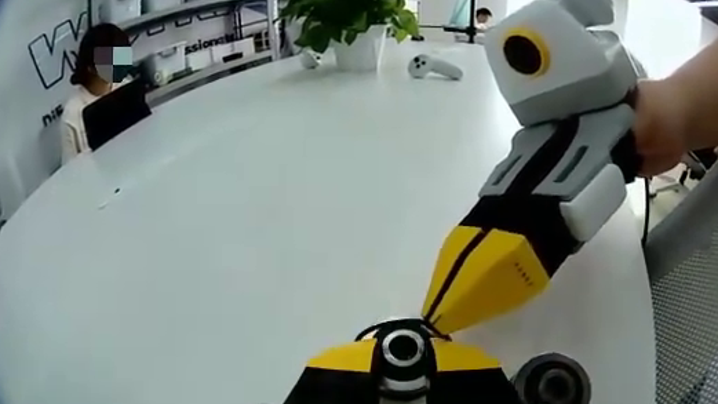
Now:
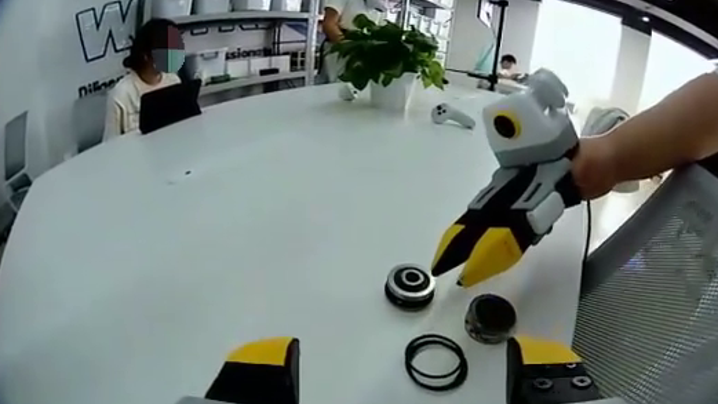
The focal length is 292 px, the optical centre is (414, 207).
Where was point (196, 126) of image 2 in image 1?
[143, 129]
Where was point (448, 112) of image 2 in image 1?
[428, 63]
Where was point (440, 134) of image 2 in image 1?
[421, 91]
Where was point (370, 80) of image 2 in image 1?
[331, 40]
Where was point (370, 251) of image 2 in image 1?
[331, 287]
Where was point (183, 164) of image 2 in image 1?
[119, 182]
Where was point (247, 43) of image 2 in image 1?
[207, 33]
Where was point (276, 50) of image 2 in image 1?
[238, 34]
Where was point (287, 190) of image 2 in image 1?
[221, 196]
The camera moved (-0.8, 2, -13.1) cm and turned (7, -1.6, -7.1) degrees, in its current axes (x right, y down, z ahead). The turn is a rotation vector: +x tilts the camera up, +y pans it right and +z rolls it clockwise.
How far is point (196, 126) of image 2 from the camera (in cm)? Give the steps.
Match in image 1: (143, 129)
Lens distortion: too large to triangulate
Depth by eye ≈ 63.7 cm
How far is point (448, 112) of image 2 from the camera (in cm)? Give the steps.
Match in image 1: (428, 63)
Lens distortion: too large to triangulate
Depth by eye ≈ 80.8 cm
